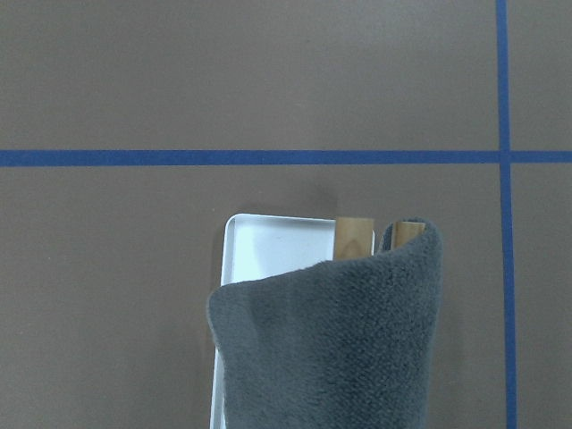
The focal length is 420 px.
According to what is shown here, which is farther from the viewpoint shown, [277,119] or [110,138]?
[277,119]

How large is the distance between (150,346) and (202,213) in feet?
0.30

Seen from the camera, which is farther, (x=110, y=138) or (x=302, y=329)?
(x=110, y=138)

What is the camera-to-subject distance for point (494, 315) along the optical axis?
0.33m

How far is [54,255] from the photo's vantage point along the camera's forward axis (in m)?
0.25

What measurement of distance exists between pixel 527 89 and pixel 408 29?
11.5cm

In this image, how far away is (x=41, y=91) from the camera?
9.92 inches

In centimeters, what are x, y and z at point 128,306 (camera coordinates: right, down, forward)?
(-10.1, 5.7, 26.5)

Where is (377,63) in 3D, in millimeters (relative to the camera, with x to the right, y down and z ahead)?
(67, -113, 306)

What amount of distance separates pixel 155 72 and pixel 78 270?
0.13m

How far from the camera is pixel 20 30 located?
24.9 cm

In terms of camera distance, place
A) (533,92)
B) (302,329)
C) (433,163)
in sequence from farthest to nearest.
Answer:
(533,92) → (433,163) → (302,329)

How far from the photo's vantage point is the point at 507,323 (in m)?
0.34

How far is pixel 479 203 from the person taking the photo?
1.077 ft

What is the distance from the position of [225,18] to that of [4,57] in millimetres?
137

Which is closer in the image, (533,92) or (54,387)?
(54,387)

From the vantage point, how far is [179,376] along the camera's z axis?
0.894 feet

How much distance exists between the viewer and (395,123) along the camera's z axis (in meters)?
0.31

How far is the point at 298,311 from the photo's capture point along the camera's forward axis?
0.544 ft

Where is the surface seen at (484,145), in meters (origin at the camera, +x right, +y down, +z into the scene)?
(0.157, -0.057, 0.329)

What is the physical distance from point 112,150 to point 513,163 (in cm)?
30.3

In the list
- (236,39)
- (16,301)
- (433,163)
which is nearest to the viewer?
(16,301)

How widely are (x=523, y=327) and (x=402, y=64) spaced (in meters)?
0.23
